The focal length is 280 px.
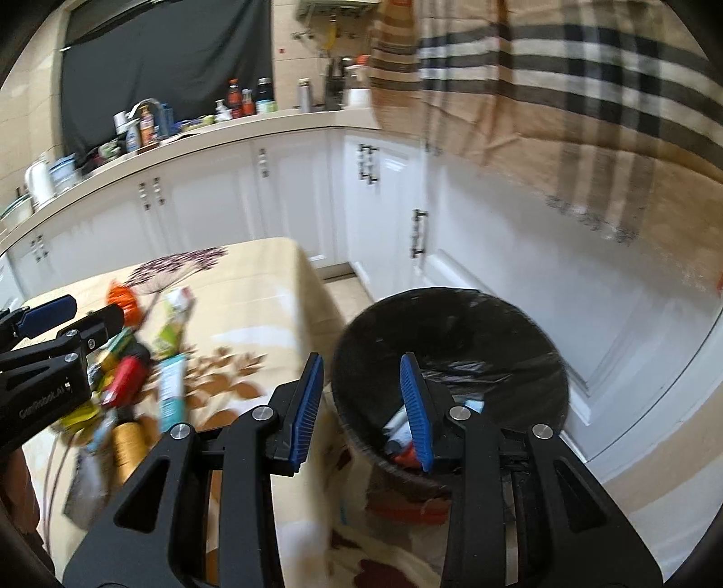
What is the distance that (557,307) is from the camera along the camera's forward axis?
0.306 metres

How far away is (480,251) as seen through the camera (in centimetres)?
44.0

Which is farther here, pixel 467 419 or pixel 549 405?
pixel 549 405

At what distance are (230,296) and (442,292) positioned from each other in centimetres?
27.1

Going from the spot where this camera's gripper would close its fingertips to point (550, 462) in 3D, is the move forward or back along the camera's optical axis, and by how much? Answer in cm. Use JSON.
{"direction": "back", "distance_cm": 7.8}

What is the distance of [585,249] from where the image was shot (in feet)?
0.807

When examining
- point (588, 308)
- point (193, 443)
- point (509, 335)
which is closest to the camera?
point (193, 443)

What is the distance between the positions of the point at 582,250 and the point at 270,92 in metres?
1.621

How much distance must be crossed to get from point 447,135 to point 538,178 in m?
0.167

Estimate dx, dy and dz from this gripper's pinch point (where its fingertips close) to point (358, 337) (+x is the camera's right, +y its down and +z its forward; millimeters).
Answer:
(-6, 18, 203)

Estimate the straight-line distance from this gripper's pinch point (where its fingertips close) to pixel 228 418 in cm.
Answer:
10.2

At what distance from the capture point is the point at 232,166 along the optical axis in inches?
34.93

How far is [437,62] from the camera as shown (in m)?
0.308

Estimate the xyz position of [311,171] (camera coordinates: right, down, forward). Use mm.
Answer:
(-202, -471, 1014)

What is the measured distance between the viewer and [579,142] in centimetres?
17.3

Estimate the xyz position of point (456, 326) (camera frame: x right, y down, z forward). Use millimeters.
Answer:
(137, 51, 389)

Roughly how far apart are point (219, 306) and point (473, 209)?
404 millimetres

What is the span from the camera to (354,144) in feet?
2.856

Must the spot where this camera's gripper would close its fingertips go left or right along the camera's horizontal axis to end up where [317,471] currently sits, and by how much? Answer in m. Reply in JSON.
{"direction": "left", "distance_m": 0.028}

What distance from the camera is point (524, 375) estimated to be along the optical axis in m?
0.298

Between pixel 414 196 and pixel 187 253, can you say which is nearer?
pixel 187 253

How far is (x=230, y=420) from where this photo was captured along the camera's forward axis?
0.152 metres

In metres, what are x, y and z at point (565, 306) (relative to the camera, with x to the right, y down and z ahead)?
(0.263, 0.020, 0.293)

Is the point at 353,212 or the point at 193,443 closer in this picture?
the point at 193,443

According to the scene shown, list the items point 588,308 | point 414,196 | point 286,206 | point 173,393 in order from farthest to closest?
point 286,206 → point 414,196 → point 588,308 → point 173,393

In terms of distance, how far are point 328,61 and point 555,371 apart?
5.460 feet

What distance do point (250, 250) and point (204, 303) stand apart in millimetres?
107
